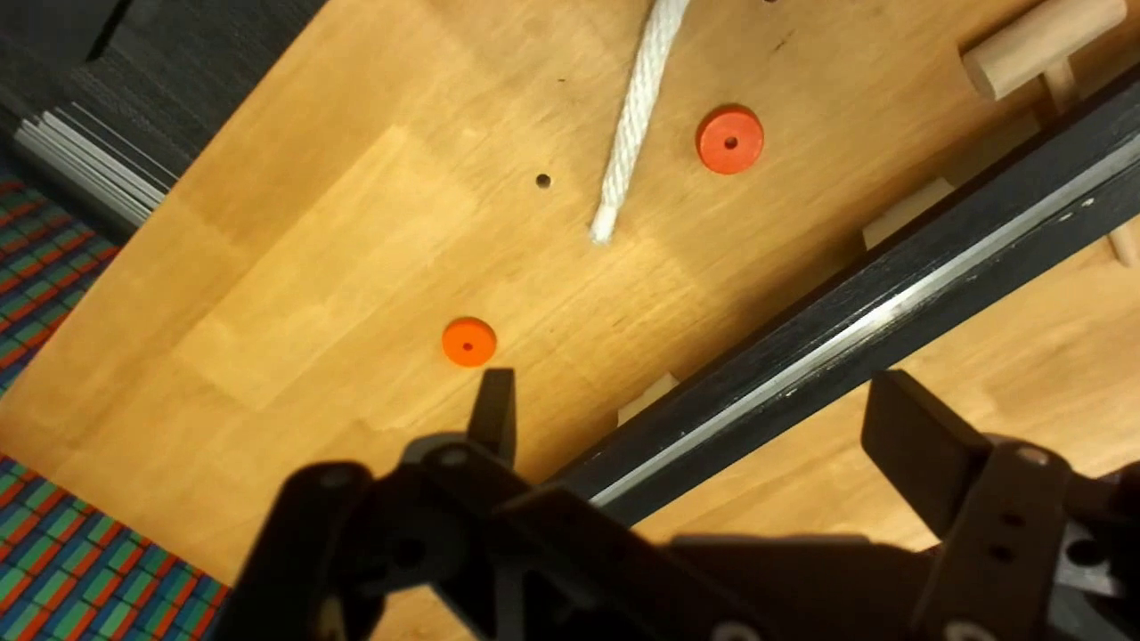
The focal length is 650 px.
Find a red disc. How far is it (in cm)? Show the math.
Pixel: (730, 134)
Opposite edges: (730, 106), (730, 174)
Apparent size = 174 - 106 = 68 px
Actual size ≈ 3.8 cm
Depth = focal length * actual size / apparent size = 650 * 3.8 / 68 = 36.3 cm
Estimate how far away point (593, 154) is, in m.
0.394
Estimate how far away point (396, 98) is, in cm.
38.2
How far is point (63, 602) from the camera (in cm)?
77.6
